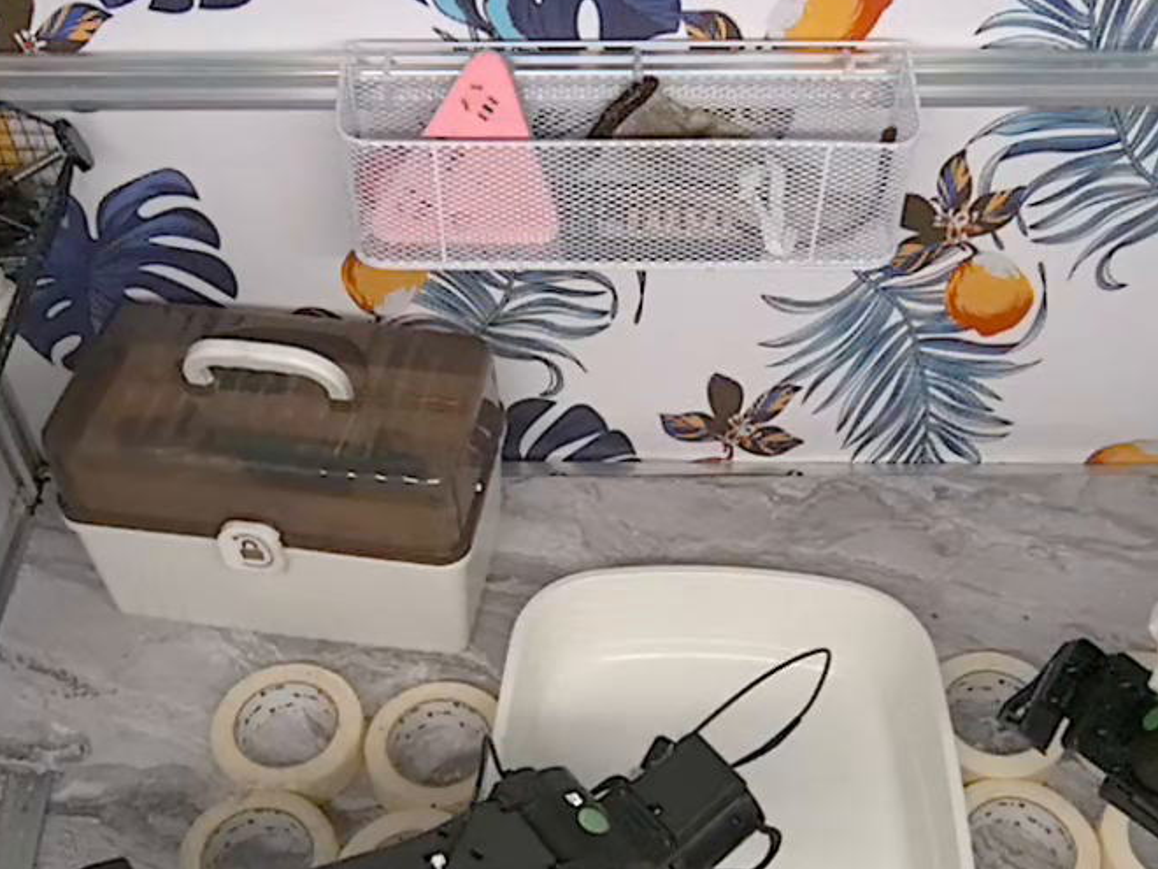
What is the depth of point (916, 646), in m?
1.00
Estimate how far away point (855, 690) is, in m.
1.06
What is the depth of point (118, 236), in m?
1.08
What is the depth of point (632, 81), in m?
0.93
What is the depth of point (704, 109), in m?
0.95
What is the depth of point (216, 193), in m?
1.05
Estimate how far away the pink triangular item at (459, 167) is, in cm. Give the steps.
True size ≈ 11.7 cm
Edges: (459, 79), (459, 255)
Size in pixels = 255 − 79 = 176 px
Focal length ≈ 1310 px
Depth = focal length × true size / size in pixels = 1310 × 11.7 / 176 = 87.1 cm
